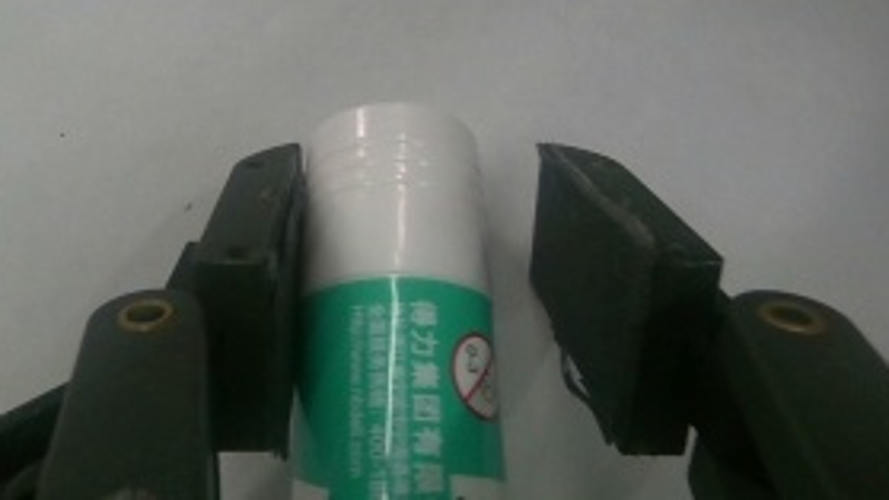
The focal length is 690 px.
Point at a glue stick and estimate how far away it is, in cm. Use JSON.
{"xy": [399, 463], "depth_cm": 7.3}
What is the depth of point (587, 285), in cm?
8.2
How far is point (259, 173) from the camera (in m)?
0.088
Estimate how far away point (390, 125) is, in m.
0.095
